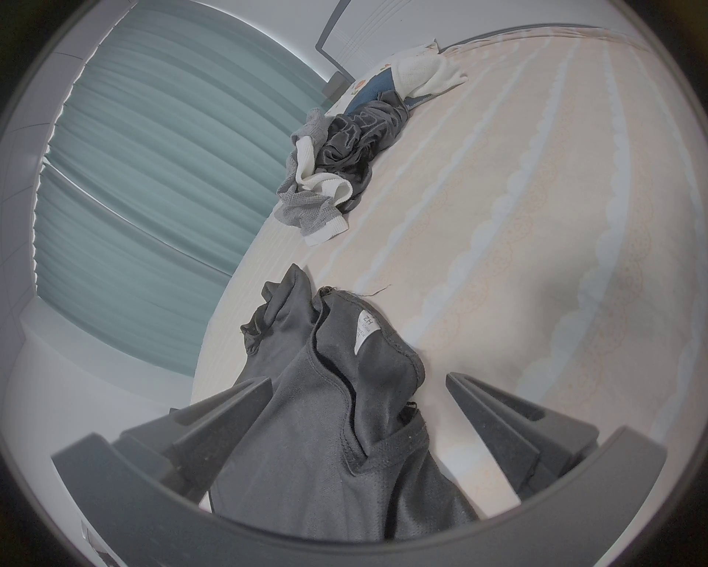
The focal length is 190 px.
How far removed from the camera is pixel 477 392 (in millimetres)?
64

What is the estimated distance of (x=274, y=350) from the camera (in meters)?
0.247

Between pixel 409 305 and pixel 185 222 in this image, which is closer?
pixel 409 305

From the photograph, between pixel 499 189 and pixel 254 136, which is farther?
pixel 254 136

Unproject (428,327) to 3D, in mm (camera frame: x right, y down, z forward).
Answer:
(50, 30, 121)

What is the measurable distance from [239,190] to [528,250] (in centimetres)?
159.4

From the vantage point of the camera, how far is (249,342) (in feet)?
0.910

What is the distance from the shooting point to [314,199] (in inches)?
10.26

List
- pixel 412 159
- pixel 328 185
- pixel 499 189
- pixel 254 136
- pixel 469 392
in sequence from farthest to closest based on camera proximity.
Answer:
1. pixel 254 136
2. pixel 328 185
3. pixel 412 159
4. pixel 499 189
5. pixel 469 392

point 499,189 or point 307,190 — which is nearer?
point 499,189

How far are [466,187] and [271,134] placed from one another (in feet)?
4.989

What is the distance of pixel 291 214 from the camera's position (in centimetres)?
30.6

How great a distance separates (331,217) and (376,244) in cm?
9.7

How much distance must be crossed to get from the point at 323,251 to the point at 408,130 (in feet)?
0.856

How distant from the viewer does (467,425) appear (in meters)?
0.078

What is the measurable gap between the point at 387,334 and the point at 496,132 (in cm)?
22.8

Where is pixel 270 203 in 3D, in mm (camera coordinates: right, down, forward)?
(-637, -609, 1333)

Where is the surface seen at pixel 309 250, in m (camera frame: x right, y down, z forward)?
(-0.076, -0.056, 0.322)

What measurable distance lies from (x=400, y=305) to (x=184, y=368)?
2819mm

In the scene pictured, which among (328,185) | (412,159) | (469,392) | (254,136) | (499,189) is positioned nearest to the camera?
(469,392)

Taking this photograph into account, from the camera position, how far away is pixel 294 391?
6.30 inches

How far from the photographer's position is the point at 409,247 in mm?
163

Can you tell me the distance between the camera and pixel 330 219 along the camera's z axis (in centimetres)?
26.3
